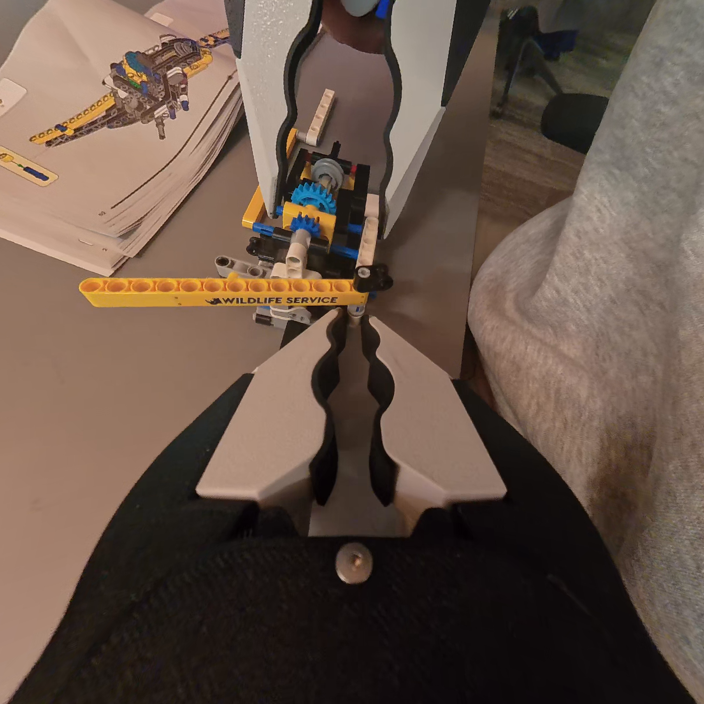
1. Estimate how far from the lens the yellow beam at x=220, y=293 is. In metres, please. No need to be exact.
Estimated at 0.12 m.
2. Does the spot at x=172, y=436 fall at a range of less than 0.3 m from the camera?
yes
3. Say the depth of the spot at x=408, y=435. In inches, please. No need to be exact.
Looks like 3 in.
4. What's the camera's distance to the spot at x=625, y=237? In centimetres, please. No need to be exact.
That's 15 cm.
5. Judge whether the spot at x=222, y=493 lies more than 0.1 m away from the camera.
no
